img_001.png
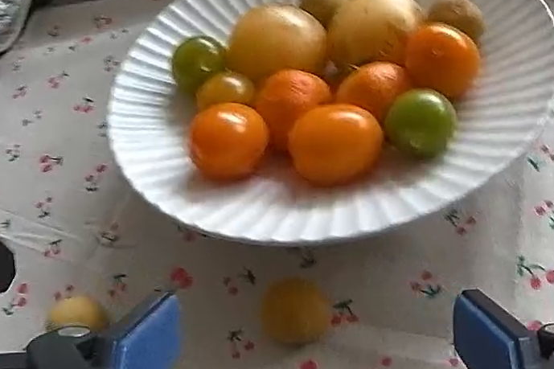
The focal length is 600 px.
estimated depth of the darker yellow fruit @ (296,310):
21.7 centimeters
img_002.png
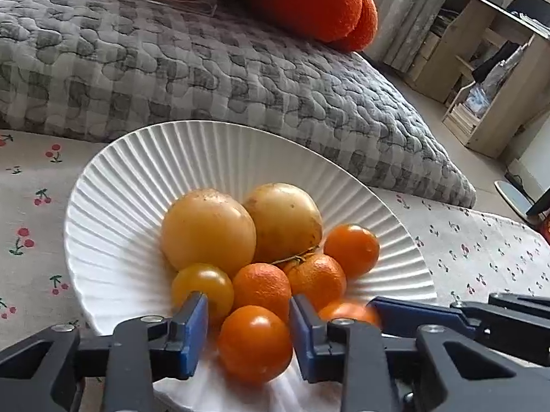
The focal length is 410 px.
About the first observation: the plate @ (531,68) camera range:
24.6 centimeters
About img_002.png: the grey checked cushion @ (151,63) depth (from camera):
28.1 centimeters
